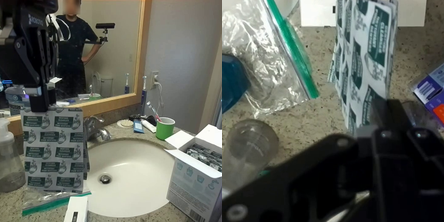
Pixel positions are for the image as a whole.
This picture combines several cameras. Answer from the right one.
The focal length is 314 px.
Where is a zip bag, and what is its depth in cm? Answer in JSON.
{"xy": [265, 55], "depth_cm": 44.6}
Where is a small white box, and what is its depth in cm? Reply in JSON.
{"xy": [411, 8], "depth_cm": 38.4}
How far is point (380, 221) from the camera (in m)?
0.07
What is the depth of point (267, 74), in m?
0.45
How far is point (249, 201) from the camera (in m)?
0.09
